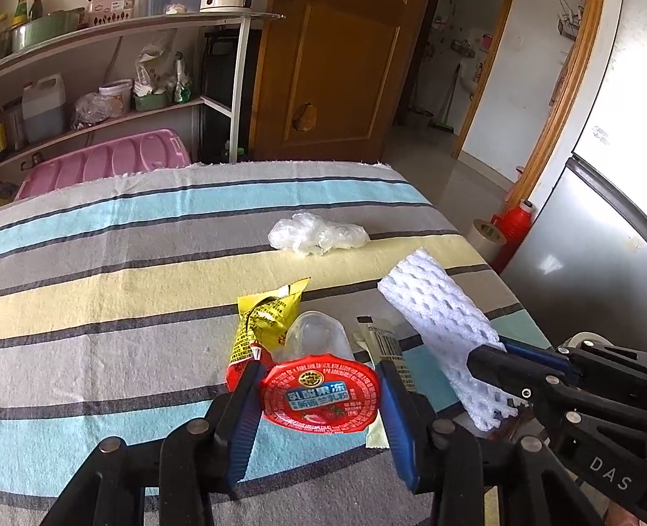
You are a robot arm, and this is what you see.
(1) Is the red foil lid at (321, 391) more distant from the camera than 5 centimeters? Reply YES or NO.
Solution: YES.
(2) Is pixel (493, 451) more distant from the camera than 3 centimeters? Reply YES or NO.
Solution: YES.
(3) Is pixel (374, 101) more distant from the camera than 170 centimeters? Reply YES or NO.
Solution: NO.
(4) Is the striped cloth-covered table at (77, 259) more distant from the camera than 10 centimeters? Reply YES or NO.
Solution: YES.
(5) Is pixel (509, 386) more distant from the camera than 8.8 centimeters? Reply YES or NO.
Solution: YES.
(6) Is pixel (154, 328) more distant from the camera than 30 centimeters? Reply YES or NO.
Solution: NO.
